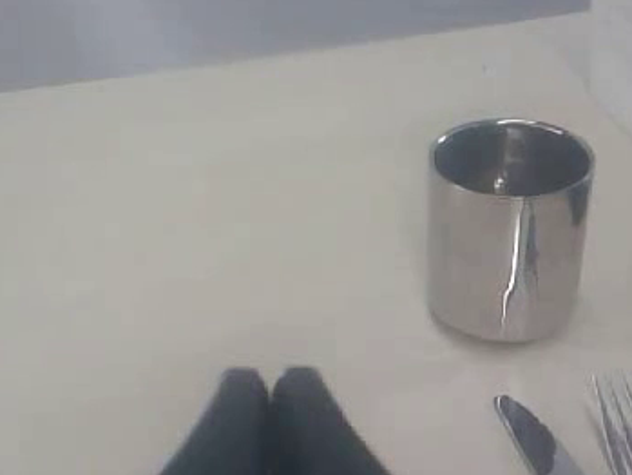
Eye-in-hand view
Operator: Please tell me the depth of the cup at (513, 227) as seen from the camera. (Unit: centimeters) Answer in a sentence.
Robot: Its depth is about 34.6 cm.
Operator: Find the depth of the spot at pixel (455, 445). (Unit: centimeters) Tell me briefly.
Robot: Roughly 34.3 cm from the viewpoint.
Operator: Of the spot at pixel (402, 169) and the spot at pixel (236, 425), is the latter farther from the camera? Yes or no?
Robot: No
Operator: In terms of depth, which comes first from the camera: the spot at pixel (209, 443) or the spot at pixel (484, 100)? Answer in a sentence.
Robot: The spot at pixel (209, 443) is closer to the camera.
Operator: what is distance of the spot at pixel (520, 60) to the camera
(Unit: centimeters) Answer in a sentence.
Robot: That's 63.8 cm.
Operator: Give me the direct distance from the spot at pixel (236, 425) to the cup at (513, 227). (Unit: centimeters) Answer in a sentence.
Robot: It's about 26.3 cm.
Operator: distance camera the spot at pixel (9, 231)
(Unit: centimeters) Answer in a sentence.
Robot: It's 48.2 cm away.
